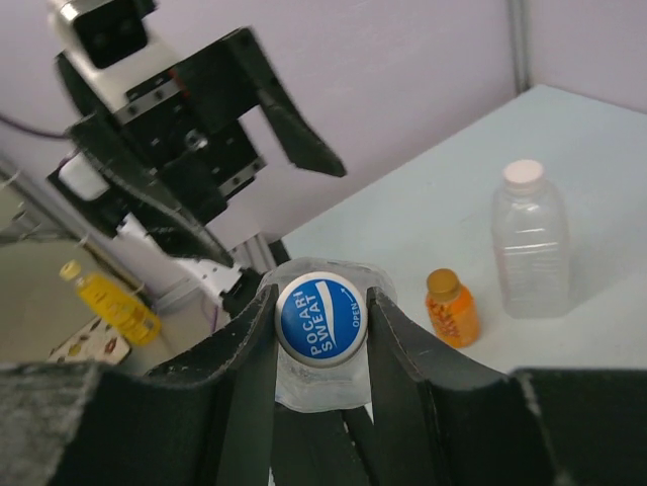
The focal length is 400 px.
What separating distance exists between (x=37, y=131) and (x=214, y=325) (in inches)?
18.10

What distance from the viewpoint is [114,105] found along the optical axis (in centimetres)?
25.1

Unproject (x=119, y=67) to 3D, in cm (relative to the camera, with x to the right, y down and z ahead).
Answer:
(-13.3, -11.4, 25.0)

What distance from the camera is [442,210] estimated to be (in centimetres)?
74.6

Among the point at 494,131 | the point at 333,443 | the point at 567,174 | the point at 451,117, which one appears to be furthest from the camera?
the point at 451,117

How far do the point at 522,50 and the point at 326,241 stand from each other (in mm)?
623

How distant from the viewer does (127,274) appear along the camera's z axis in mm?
851

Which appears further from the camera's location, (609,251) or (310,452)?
(609,251)

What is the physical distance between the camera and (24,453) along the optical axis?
0.03 m

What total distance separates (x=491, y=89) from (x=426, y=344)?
1.00 metres

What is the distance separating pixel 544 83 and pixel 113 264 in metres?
1.04

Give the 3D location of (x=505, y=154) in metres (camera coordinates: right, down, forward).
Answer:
(0.354, -0.181, 0.782)

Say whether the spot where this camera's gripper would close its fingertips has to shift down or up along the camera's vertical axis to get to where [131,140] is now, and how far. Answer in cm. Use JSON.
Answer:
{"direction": "up", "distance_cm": 8.7}

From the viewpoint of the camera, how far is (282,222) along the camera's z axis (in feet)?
3.07

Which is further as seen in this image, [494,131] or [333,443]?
[494,131]

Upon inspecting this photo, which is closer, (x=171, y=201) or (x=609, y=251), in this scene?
(x=171, y=201)

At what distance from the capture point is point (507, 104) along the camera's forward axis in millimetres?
892

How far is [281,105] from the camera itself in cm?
26.8

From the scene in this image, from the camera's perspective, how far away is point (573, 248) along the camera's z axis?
0.58m

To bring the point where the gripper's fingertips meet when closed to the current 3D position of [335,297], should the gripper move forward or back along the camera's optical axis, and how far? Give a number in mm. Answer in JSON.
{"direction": "back", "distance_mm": 24}

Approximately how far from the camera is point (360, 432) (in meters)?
0.04

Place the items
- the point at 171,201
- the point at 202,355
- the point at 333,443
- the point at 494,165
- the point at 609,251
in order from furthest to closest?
the point at 494,165 → the point at 609,251 → the point at 171,201 → the point at 202,355 → the point at 333,443

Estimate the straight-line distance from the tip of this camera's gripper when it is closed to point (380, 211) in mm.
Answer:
682

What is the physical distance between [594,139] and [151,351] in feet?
3.11

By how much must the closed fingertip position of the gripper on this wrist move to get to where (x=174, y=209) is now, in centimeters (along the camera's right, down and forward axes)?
(-8.8, -3.8, 8.0)

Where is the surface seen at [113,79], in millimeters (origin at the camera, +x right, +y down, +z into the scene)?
(-137, -106, 250)

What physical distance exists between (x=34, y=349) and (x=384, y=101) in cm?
97.5
